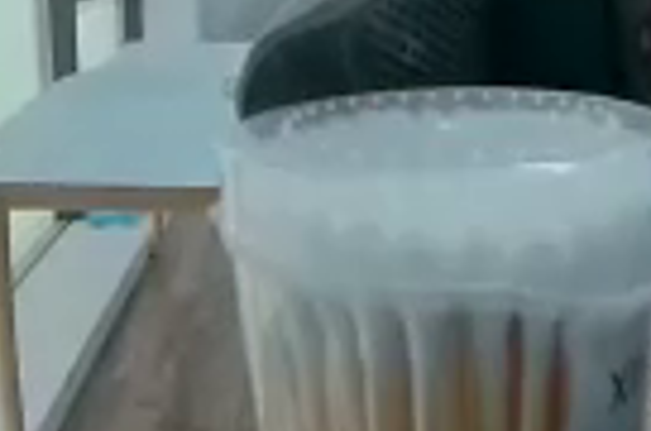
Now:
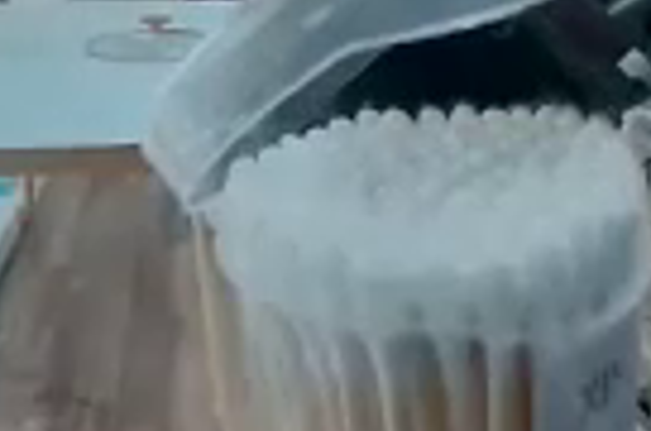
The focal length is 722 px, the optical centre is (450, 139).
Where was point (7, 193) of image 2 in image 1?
[135, 225]
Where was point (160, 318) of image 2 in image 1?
hidden
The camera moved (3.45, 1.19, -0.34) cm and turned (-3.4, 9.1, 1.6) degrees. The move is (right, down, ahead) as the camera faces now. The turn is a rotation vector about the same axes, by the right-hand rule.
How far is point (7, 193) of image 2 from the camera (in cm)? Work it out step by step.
Same point in image 1: (135, 225)
Lens distortion: too large to triangulate
Estimated depth ≈ 226.5 cm
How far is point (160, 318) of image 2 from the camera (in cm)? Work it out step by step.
Same point in image 1: hidden, so can't triangulate
Estimated depth ≈ 188.7 cm
